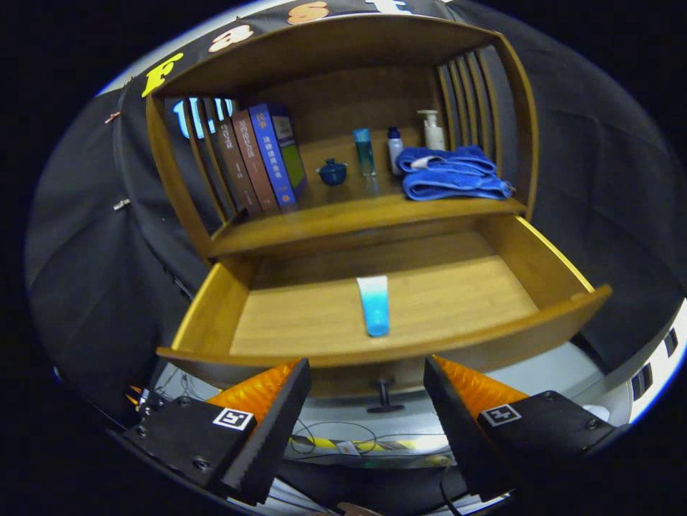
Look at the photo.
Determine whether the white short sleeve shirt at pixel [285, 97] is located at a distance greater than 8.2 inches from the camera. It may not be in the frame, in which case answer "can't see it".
can't see it
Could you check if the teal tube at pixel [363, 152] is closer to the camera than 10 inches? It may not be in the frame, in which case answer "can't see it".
no
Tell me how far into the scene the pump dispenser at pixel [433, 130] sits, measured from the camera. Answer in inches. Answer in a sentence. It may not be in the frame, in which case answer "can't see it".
It's roughly 16.8 inches from the lens.
